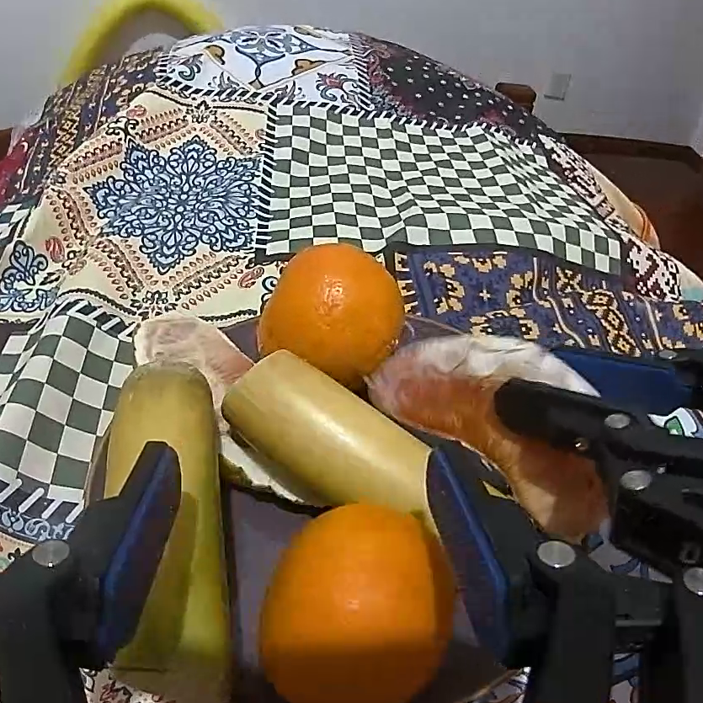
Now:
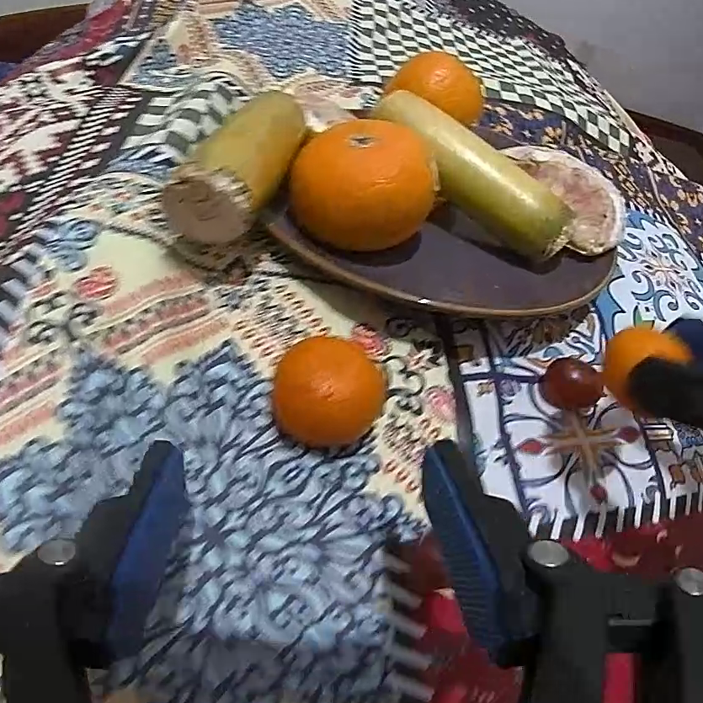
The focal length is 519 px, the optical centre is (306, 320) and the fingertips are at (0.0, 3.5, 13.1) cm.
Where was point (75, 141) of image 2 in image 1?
out of view
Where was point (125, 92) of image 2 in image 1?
out of view
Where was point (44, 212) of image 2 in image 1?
out of view
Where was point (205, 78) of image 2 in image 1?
[58, 306]
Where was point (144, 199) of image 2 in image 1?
out of view
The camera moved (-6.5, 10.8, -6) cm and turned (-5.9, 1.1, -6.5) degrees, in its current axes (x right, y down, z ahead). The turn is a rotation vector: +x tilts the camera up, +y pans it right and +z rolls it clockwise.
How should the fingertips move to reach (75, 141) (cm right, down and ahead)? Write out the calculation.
Same point in image 1: out of view, so can't triangulate
Estimated depth ≈ 24.5 cm
Right of the camera ≈ -12.3 cm
Down from the camera ≈ -9.6 cm
Offset = (right, down, depth) - fingertips = (-12.3, -9.6, 24.5) - (0.0, 3.5, 13.1) = (-12.3, -13.1, 11.4) cm
If I closed now, would that point be between the fingertips? no
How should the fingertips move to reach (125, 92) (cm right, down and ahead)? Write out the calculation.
Same point in image 1: out of view, so can't triangulate
Estimated depth ≈ 29.3 cm
Right of the camera ≈ -11.5 cm
Down from the camera ≈ -14.6 cm
Offset = (right, down, depth) - fingertips = (-11.5, -14.6, 29.3) - (0.0, 3.5, 13.1) = (-11.5, -18.1, 16.2) cm
If I closed now, would that point be between the fingertips? no
